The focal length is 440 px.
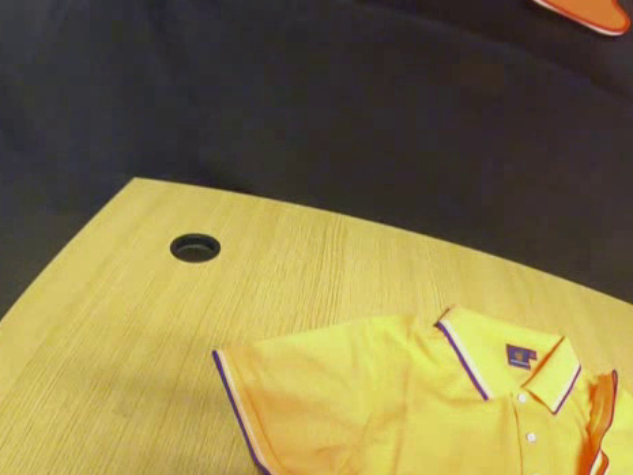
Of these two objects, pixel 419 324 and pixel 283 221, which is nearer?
pixel 419 324

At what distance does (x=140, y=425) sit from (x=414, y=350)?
236 mm

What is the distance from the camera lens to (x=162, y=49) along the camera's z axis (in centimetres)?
42.1

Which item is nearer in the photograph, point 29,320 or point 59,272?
point 29,320

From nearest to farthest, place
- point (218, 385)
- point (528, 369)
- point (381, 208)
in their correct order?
point (218, 385)
point (528, 369)
point (381, 208)

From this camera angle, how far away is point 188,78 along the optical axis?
1.460ft

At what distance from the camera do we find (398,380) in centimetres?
32.9

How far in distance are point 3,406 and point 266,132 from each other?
405 millimetres

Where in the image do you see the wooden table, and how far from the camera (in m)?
[100, 392], 0.274 m

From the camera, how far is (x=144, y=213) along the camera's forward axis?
1.602 ft

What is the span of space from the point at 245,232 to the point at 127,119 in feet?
0.699

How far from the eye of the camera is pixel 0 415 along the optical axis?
9.23 inches

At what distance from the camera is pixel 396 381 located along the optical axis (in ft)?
1.078

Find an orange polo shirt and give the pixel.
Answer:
(456, 445)

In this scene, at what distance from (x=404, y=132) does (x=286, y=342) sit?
28.4cm

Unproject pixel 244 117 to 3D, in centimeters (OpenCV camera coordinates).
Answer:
(-7.6, -15.7, 47.5)

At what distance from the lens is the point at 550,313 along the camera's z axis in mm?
464

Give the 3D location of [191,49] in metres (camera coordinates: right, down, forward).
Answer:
(-0.122, -0.240, 0.422)

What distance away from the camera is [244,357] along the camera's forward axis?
0.331 meters
